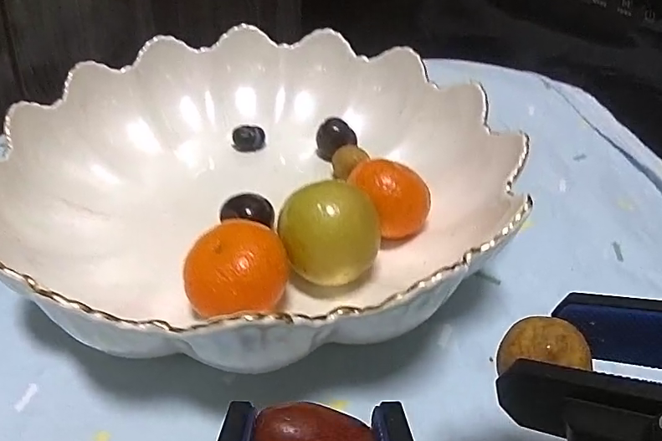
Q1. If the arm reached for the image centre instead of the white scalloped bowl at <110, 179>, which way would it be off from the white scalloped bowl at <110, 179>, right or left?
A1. Right.

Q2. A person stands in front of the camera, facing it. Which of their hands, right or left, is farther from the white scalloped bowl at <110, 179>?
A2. Left.

